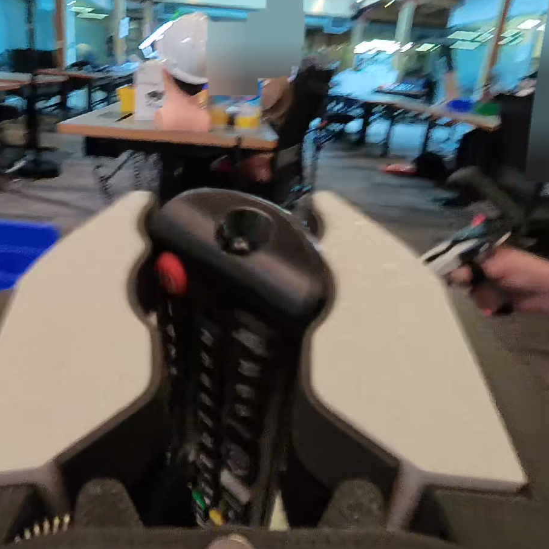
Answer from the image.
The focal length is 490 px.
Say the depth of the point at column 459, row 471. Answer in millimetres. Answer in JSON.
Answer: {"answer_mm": 67}
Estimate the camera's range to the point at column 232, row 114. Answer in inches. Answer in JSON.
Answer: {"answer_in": 69.6}
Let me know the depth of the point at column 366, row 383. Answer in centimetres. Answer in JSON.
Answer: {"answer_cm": 7.6}
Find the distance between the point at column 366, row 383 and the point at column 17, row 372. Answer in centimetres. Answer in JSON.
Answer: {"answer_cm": 5.3}
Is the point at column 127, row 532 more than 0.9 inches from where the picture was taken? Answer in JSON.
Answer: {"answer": true}
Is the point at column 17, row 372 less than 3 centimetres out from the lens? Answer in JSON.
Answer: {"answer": false}
